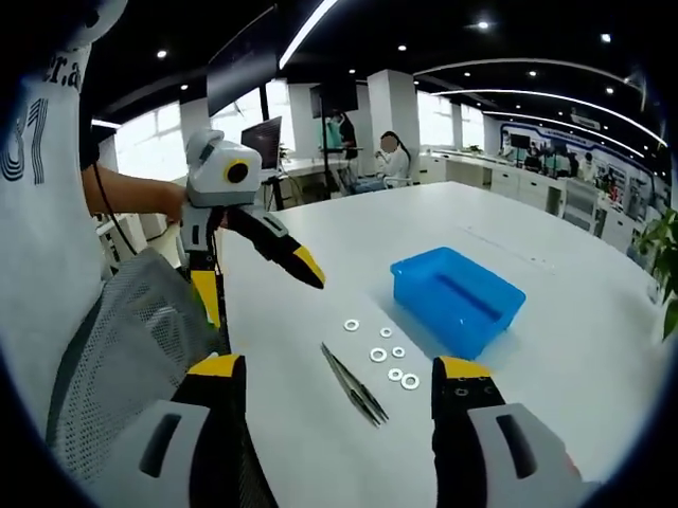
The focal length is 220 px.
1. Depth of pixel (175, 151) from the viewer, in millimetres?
Around 2934 mm.
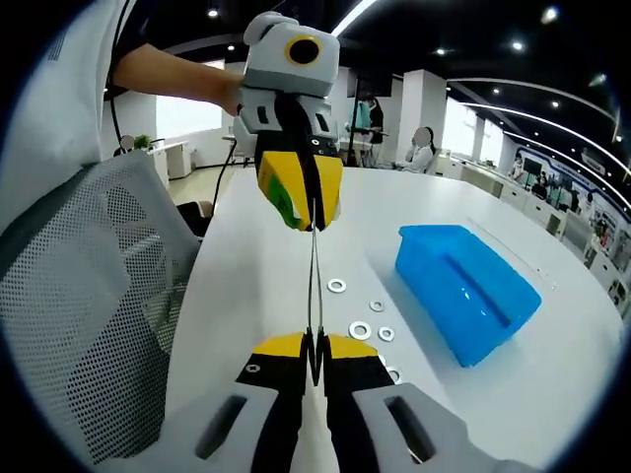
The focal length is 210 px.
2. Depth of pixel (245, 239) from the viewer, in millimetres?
Around 279 mm.
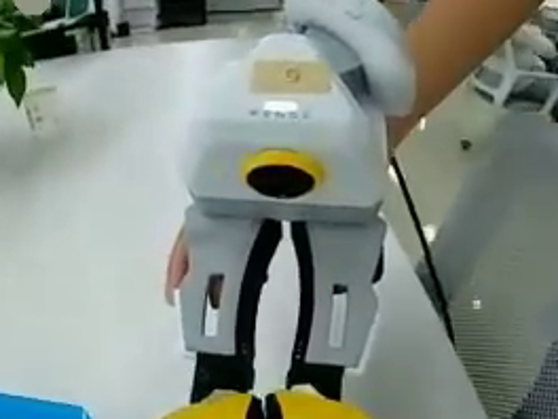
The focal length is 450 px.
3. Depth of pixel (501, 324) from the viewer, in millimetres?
Around 307 mm.
